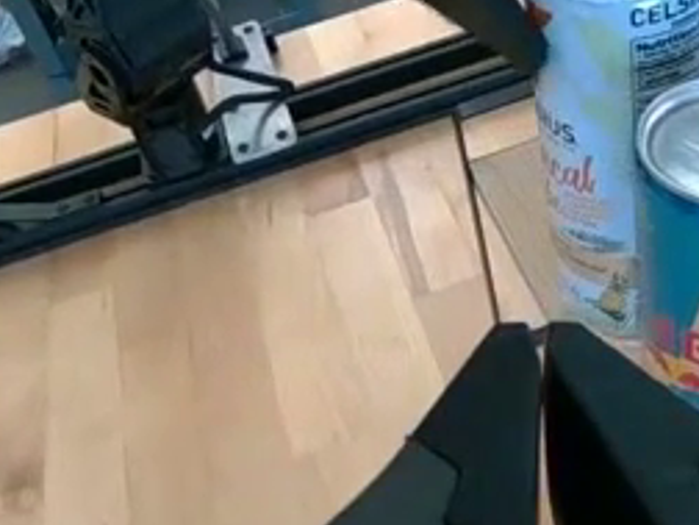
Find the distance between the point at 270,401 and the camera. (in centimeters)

54.9

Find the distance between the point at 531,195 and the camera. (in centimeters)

40.1

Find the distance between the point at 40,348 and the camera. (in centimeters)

63.1

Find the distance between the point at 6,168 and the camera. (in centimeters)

78.1

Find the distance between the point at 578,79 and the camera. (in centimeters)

24.9

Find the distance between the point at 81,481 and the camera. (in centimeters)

54.5

